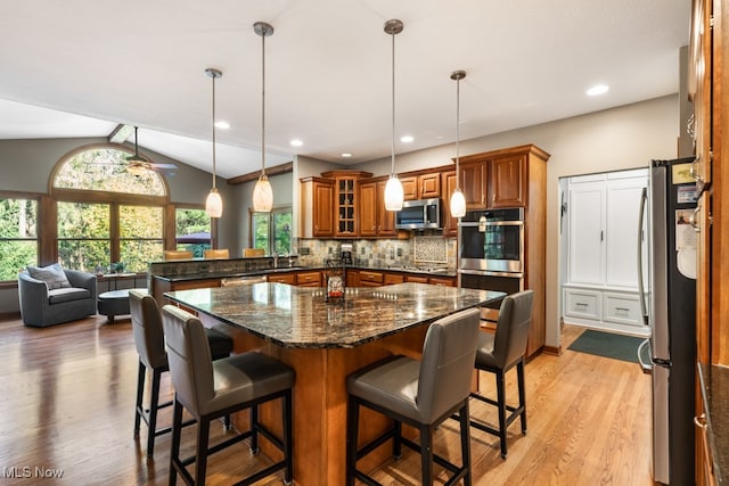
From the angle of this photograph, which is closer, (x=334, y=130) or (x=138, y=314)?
(x=138, y=314)

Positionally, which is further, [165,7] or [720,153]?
[165,7]

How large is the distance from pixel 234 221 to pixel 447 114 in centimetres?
680

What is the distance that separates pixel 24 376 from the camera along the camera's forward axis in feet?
10.9

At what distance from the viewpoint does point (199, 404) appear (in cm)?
151

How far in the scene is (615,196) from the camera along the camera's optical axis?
507 centimetres

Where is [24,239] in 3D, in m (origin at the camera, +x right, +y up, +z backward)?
(-5.99, 0.06, -6.14)

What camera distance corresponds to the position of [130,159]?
5.61m

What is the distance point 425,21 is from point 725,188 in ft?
5.98

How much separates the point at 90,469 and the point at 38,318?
14.7 feet

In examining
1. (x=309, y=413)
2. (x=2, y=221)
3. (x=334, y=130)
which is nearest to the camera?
(x=309, y=413)

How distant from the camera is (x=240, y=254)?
353 inches

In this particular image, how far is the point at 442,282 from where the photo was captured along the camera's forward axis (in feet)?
14.3

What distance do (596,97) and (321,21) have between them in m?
2.73

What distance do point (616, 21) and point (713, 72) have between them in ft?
4.78

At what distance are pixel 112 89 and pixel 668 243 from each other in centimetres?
432

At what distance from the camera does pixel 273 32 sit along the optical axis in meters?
2.30

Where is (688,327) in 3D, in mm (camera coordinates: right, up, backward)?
(1601, -417, -1724)

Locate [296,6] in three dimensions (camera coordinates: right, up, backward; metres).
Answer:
(-0.40, 1.39, -2.04)

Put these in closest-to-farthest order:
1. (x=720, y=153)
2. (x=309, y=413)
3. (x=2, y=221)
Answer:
1. (x=720, y=153)
2. (x=309, y=413)
3. (x=2, y=221)

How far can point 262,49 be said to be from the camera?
2.49 meters

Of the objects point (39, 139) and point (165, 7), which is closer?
point (165, 7)

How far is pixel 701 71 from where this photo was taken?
4.27 feet
